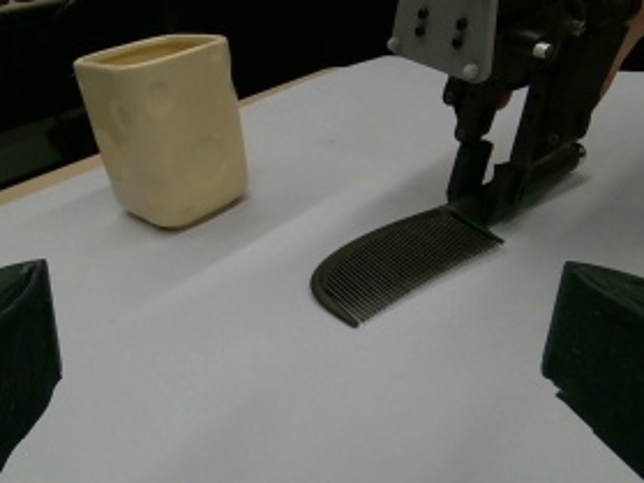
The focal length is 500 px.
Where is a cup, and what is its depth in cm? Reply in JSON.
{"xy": [167, 130], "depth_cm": 30.6}
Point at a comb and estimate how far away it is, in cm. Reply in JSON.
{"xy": [400, 262], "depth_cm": 27.9}
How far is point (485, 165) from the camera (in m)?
0.31
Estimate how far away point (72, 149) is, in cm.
173.3
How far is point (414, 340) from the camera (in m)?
0.23
